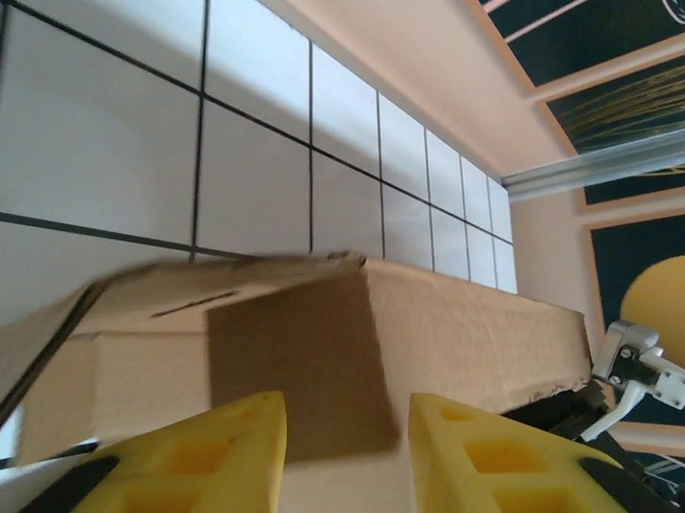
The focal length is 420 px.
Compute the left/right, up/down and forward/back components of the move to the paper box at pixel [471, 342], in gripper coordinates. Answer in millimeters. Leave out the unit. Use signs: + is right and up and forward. [+45, -22, +54]
